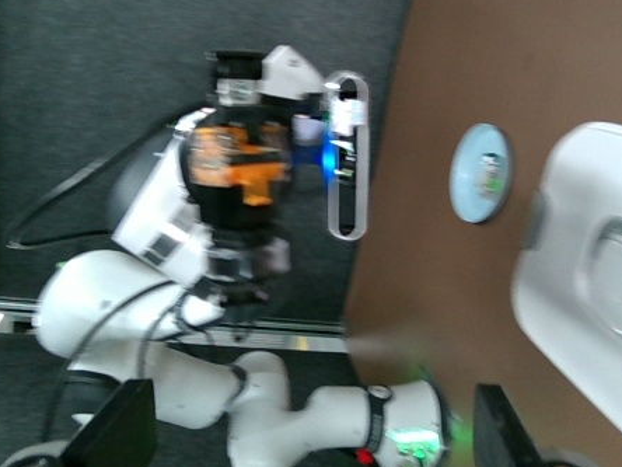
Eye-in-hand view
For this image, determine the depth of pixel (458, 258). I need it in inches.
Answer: It's about 41.5 in away.
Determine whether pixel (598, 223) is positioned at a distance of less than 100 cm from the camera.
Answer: Yes.
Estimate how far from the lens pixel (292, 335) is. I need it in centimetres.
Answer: It's 173.8 cm away.
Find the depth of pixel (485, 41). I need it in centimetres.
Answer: Pixel (485, 41) sits about 103.2 cm away.
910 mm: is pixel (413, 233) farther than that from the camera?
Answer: Yes.
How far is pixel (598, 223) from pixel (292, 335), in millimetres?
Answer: Roughly 1337 mm.
